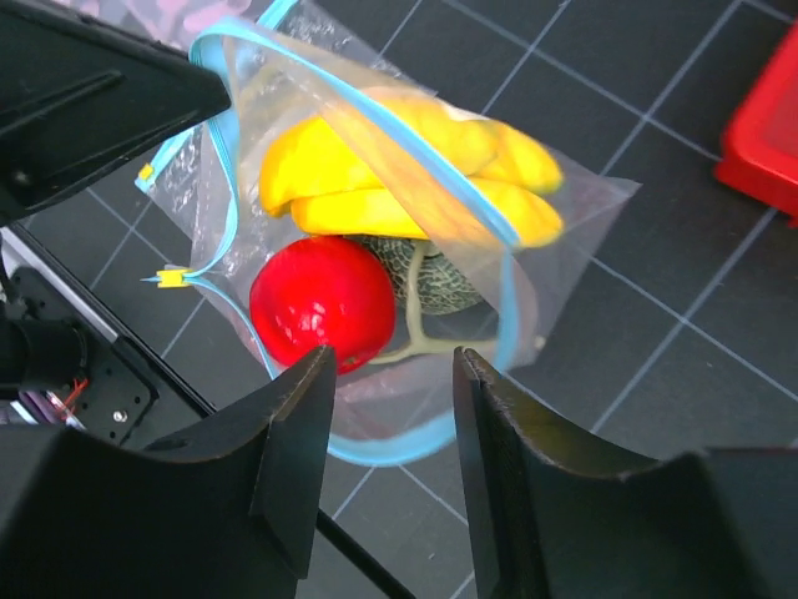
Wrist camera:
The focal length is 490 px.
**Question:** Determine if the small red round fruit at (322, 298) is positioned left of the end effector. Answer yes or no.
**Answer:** yes

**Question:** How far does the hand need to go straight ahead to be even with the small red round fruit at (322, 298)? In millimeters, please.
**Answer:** 66 millimeters

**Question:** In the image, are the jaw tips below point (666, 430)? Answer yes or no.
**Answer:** no

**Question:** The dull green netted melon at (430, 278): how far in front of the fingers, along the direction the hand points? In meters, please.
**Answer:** 0.109 meters

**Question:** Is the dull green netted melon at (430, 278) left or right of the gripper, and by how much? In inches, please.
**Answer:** 0.8 inches to the right

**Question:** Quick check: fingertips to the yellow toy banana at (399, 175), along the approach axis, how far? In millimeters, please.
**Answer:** 75 millimeters

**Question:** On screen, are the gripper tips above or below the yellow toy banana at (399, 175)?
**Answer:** below

